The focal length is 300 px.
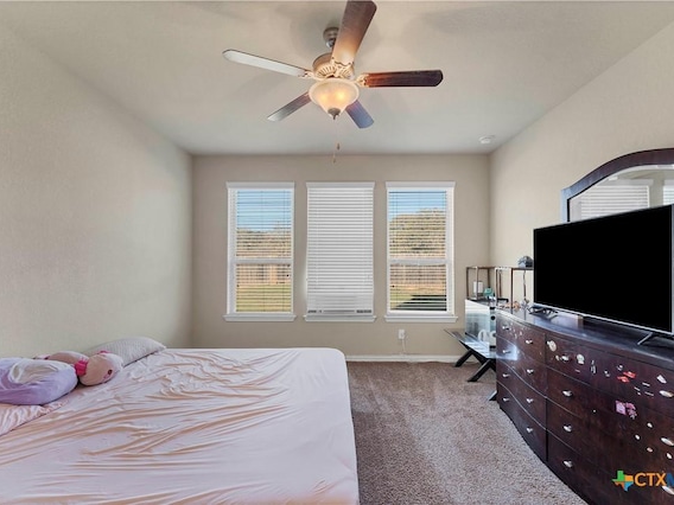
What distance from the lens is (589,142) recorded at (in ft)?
7.67

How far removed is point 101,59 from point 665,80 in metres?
3.60

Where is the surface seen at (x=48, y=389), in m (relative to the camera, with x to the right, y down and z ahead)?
(-1.59, 0.75, 1.62)

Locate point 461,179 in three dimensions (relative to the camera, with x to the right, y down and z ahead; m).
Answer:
(1.65, -0.97, 3.99)

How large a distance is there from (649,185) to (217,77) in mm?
2969

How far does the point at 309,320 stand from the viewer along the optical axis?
399 cm

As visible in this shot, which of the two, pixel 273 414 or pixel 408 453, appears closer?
pixel 273 414

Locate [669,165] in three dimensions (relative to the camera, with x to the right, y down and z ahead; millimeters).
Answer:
(1869, -490, 1689)

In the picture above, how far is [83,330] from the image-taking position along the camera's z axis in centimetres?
230

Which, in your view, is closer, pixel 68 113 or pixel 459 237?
pixel 68 113

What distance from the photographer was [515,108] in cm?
273

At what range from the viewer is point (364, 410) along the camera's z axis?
2.66 metres

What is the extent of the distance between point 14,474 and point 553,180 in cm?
385

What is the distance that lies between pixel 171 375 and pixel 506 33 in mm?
3092

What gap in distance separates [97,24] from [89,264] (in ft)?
5.50

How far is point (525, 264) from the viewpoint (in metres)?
2.85

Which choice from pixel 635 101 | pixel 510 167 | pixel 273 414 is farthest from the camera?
pixel 510 167

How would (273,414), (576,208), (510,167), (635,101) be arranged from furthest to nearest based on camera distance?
(510,167) → (576,208) → (635,101) → (273,414)

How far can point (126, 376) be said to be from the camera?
2.04 meters

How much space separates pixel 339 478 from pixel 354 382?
90.4 inches

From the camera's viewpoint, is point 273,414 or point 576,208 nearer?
point 273,414

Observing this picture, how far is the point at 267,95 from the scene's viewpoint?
2483 mm

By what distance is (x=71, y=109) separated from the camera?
2.20 m
